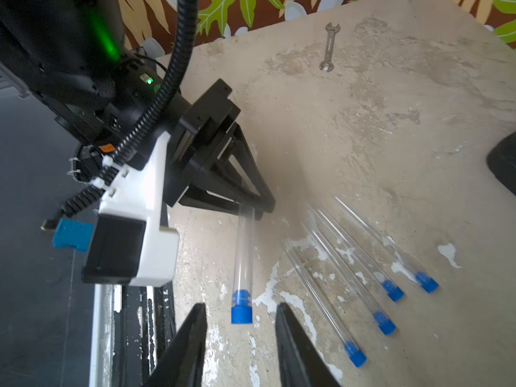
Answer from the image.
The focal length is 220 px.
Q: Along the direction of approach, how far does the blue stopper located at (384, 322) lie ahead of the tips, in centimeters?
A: 10.4 cm
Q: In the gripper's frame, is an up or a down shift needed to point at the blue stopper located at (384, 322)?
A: down
